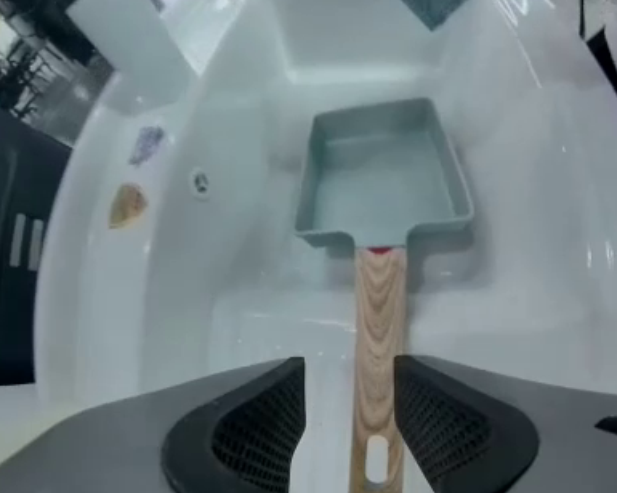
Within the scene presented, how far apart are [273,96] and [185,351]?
0.311 meters

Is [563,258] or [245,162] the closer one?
[563,258]

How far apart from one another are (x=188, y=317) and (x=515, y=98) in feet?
1.194

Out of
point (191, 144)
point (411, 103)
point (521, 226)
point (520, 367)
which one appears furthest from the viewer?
point (411, 103)

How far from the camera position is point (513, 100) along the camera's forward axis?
16.6 cm

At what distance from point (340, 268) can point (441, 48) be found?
32.6cm

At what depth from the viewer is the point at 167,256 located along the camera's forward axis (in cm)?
17.6

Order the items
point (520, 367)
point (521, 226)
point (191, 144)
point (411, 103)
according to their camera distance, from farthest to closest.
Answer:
point (411, 103) > point (191, 144) > point (521, 226) > point (520, 367)

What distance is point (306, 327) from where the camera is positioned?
176 millimetres

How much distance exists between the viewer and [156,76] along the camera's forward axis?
0.166 metres

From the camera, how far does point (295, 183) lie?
1.011 feet

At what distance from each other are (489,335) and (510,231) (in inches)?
3.26

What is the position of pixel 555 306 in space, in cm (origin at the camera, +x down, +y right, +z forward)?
(4.2, 16.3, 11.1)

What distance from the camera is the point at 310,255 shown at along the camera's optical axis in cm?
24.4

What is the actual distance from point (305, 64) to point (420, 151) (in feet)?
0.724

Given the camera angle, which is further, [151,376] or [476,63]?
[476,63]

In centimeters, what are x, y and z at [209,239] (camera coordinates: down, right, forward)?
(-0.6, -9.0, 21.7)

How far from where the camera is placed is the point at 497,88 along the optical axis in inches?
7.09

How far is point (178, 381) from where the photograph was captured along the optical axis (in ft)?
0.563

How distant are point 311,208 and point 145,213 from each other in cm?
16.5

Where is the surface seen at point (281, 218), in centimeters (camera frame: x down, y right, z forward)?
(-3.4, -3.3, 29.5)

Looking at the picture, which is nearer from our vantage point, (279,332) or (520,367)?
(520,367)

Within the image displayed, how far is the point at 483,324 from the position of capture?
0.426 ft
